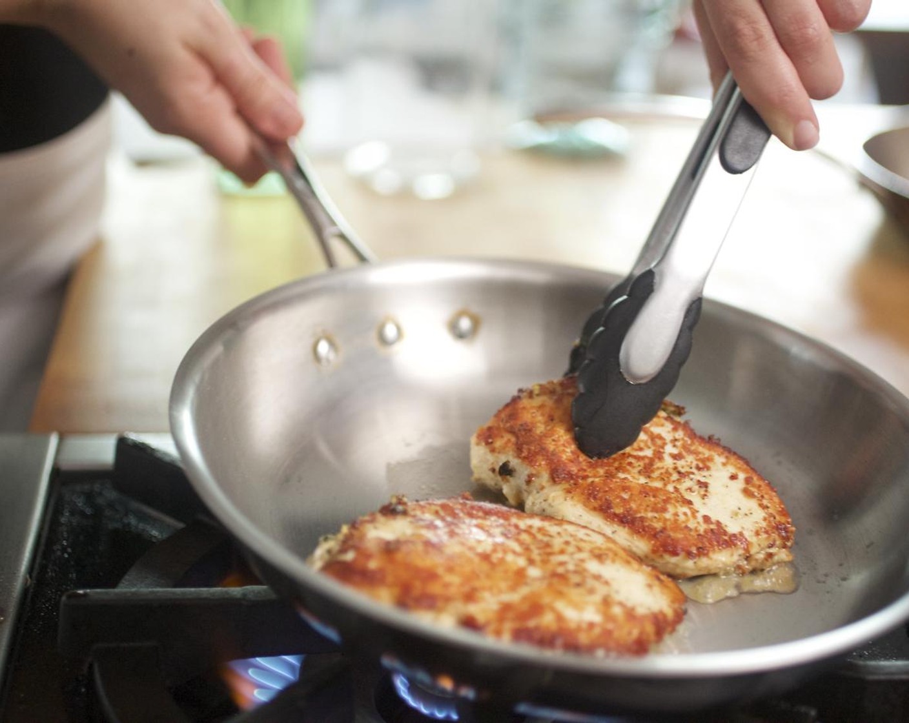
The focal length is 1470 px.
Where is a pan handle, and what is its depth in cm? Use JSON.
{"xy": [313, 200], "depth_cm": 67.2}
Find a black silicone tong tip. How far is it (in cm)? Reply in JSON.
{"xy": [608, 386], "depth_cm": 57.7}
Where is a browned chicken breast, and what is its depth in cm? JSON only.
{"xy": [506, 575], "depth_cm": 50.9}
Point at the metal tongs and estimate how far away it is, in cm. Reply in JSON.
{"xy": [663, 286], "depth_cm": 56.8}
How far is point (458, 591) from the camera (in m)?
0.49
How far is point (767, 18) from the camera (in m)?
0.56
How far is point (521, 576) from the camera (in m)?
0.51
